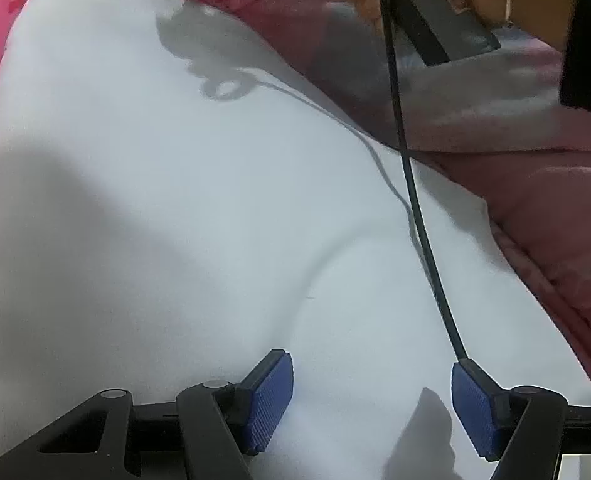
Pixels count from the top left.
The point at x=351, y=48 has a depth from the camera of 12.5 inches.
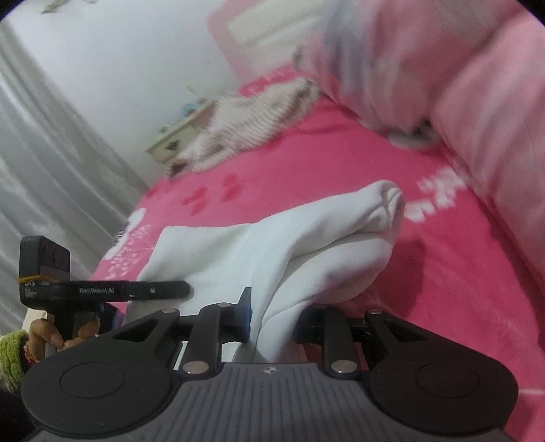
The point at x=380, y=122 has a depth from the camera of 12.3 inches.
